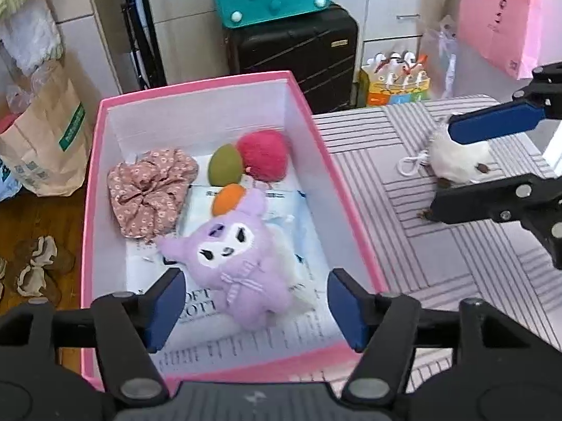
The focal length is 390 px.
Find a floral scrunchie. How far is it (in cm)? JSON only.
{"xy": [146, 190], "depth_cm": 39.4}
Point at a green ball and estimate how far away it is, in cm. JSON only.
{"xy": [225, 164], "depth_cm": 41.3}
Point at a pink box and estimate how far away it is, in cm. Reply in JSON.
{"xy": [94, 198], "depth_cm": 30.8}
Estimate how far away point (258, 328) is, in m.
0.329
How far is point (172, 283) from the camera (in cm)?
13.3
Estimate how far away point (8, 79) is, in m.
1.130
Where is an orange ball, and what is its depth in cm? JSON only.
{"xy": [227, 198], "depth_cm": 36.1}
